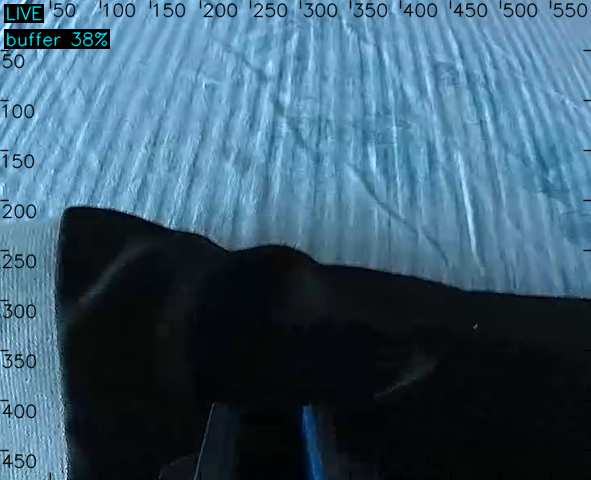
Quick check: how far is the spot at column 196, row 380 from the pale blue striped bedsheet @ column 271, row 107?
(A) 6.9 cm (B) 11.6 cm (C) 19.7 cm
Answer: B
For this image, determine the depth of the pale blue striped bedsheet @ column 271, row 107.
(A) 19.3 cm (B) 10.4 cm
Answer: A
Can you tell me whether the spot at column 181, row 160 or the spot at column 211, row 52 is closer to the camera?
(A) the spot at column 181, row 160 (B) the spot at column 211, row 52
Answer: A
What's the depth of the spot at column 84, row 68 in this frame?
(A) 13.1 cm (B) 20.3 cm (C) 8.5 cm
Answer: B
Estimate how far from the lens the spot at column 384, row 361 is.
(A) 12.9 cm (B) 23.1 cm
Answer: A
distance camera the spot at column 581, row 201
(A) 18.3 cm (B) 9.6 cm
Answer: A
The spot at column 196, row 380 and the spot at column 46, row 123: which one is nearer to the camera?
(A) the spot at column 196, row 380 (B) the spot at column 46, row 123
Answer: A
